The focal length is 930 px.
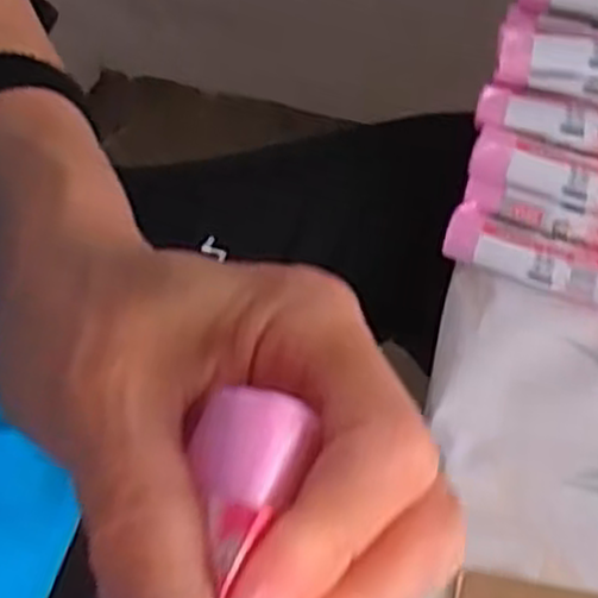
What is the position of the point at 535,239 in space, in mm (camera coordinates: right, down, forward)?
(129, -32, 497)

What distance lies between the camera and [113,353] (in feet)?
0.630

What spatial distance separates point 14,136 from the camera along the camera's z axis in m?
0.269

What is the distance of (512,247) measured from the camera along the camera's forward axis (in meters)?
0.495

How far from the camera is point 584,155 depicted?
1.620 ft

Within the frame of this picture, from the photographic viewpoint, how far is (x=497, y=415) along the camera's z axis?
1.614 feet

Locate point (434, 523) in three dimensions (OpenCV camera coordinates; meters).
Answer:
(0.026, 0.041, 0.181)

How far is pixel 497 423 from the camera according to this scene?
1.608 ft

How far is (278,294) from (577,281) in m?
0.331

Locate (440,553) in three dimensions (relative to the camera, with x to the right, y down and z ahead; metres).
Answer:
(0.027, 0.047, 0.184)

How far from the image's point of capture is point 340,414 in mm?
176

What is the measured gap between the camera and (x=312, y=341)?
0.620 feet

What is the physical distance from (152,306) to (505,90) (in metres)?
0.360

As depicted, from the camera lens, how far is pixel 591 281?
489mm

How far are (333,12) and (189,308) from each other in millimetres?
751
